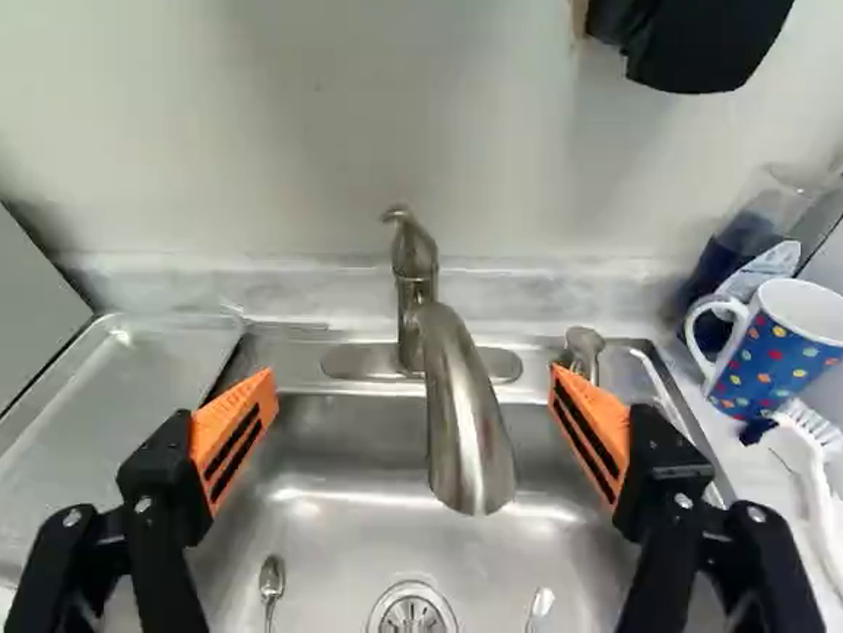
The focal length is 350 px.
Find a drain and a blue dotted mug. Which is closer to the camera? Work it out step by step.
Drain: pixel (411, 607), depth ~ 44.8 cm
Blue dotted mug: pixel (796, 329), depth ~ 29.5 cm
Compare the depths: 29.5 < 44.8
Answer: blue dotted mug
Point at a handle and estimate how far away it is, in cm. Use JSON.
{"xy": [732, 304], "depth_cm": 34.1}
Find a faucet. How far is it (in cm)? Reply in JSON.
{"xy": [472, 471], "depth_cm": 18.5}
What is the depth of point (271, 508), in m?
0.513
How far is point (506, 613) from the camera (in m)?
0.436
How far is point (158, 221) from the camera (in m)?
0.470
